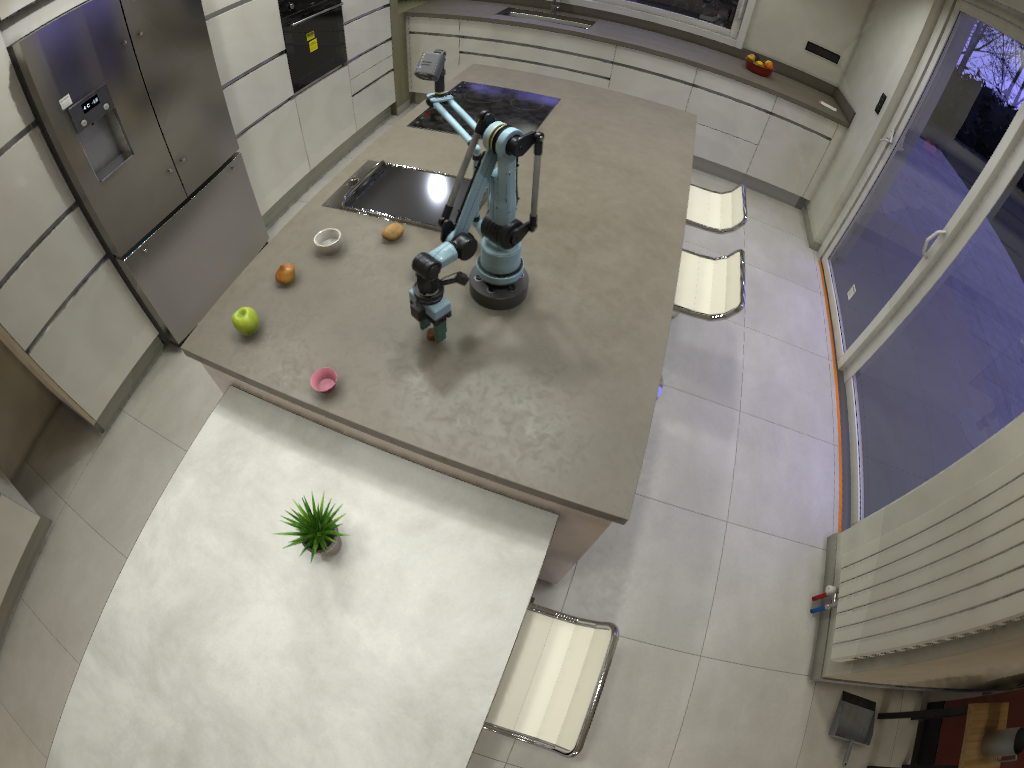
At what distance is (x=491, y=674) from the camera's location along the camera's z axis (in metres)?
0.89

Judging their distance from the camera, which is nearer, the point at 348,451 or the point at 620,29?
the point at 348,451

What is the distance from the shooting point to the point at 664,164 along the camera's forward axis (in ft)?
5.75

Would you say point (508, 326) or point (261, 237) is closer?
point (508, 326)

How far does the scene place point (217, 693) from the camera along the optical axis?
0.79m

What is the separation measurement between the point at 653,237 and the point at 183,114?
2104 mm

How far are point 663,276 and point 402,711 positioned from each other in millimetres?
1328

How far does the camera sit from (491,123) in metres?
0.89

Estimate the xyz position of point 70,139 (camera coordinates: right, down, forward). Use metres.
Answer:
(-1.694, -0.938, 1.127)

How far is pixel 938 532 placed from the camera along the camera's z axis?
109.7 centimetres

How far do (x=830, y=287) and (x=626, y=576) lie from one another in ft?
8.09

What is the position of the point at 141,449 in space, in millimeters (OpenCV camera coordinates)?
(-1843, 326, 1899)

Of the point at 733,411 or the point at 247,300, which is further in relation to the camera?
the point at 733,411

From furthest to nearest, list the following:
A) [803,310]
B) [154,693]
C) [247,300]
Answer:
[803,310], [247,300], [154,693]

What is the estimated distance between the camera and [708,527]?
191.2 centimetres

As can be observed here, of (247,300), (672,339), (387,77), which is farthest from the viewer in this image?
(387,77)

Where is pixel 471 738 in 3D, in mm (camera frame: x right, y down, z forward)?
(-84, 734, 812)

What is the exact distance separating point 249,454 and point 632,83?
3.50 m

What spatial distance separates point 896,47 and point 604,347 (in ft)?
10.19

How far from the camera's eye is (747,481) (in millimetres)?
2039

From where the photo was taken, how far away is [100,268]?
1.61 m

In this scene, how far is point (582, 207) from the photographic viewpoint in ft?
5.02

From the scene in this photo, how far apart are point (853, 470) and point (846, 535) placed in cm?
46.7
